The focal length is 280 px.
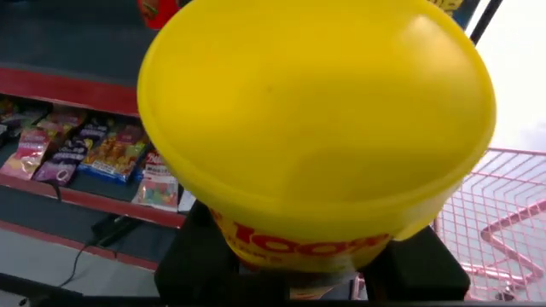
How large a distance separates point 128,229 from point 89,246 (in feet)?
0.522

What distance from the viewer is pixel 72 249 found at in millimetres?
1168

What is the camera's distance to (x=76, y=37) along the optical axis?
46.8cm

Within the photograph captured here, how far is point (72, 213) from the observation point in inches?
46.11

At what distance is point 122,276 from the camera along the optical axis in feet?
3.633

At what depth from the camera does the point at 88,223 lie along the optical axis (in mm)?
1142

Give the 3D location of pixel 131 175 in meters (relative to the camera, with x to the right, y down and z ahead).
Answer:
(-0.388, 0.064, 0.777)

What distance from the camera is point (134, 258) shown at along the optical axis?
1.086 m

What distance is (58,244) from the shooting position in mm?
1173

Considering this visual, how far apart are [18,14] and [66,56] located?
23.2 centimetres

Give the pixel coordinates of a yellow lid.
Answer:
(316,111)

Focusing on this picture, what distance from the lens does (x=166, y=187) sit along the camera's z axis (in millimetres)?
735

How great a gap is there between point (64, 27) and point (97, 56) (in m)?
0.148

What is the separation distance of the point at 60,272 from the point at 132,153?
0.742 metres

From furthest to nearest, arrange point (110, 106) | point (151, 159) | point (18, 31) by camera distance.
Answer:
1. point (151, 159)
2. point (18, 31)
3. point (110, 106)

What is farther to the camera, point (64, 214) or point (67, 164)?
point (64, 214)

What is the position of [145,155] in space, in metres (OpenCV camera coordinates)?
(-0.363, 0.009, 0.806)

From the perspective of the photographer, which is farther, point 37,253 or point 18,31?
point 37,253

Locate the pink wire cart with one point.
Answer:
[504, 223]
